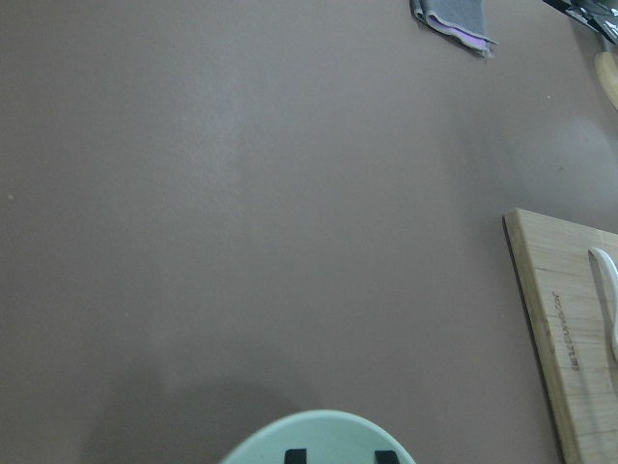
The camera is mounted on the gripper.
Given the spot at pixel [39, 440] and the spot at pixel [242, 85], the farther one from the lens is the spot at pixel [242, 85].
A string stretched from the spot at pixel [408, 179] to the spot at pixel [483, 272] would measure 4 in.
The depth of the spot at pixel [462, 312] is 14 in.
